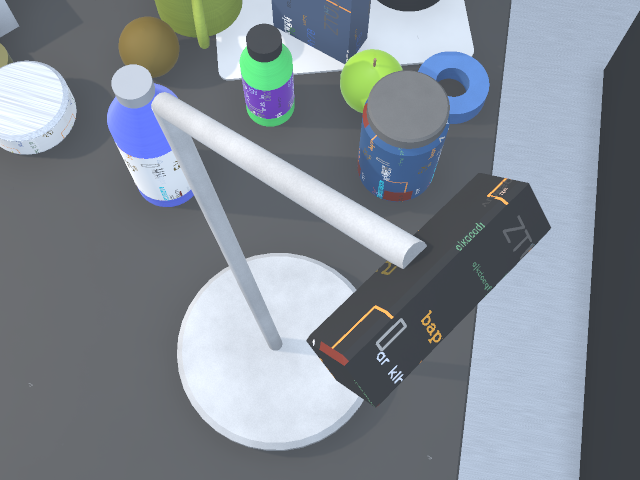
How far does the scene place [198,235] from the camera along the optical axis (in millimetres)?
731

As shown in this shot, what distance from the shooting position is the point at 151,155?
0.65 metres

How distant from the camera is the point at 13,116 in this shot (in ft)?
2.41

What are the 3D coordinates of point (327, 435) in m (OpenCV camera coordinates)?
(0.006, 0.159, 0.656)

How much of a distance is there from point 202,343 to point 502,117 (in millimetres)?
1021

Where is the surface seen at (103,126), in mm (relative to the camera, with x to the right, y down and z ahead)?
(-206, -108, 771)

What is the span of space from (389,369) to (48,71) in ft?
1.95

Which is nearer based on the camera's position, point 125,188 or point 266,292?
point 266,292

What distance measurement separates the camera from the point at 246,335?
68.0cm

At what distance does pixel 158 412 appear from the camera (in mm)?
675

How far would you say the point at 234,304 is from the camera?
69.0cm

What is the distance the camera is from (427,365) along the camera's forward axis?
69.0 centimetres

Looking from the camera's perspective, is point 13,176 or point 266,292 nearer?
point 266,292

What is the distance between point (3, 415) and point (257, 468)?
0.711 feet

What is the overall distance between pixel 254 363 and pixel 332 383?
6.7cm

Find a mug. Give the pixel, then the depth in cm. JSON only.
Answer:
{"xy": [188, 9], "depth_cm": 76.2}

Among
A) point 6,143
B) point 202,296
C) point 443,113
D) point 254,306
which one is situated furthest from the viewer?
point 6,143

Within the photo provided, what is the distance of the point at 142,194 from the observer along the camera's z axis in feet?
2.42
